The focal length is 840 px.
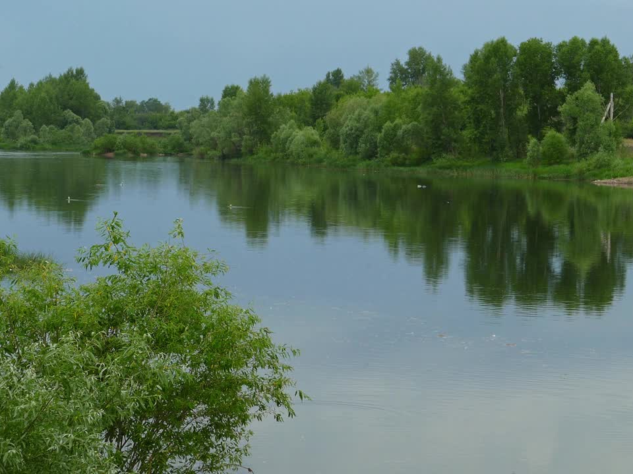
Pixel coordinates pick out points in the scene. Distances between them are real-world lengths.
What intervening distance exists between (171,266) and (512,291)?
14.9 metres

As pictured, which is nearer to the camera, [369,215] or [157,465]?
[157,465]

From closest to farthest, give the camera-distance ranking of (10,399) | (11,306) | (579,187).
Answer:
1. (10,399)
2. (11,306)
3. (579,187)

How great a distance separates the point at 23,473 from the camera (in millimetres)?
6462

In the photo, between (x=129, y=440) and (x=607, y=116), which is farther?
(x=607, y=116)

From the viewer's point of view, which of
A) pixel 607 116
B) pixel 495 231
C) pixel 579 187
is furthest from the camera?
pixel 607 116

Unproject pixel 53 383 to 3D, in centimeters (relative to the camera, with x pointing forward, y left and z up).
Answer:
(699, 221, -123)

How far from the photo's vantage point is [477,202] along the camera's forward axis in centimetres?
4920

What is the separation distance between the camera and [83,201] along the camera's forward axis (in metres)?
43.9

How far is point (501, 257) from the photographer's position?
2833 centimetres

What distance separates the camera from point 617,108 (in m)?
79.8

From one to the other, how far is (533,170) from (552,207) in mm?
28249

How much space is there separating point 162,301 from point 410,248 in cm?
2155

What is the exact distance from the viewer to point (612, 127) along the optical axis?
71.1 m

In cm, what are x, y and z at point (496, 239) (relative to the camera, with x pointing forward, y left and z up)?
(3310, -705, -9)

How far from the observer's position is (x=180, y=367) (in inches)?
328

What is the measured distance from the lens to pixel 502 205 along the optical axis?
47.8 m

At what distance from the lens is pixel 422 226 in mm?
36224

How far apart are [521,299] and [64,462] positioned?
16427mm

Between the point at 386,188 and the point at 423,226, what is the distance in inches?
896

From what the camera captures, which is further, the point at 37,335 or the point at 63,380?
the point at 37,335

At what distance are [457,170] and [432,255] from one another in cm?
5290

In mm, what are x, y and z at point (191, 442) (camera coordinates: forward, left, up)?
(8929, 1335, -2195)
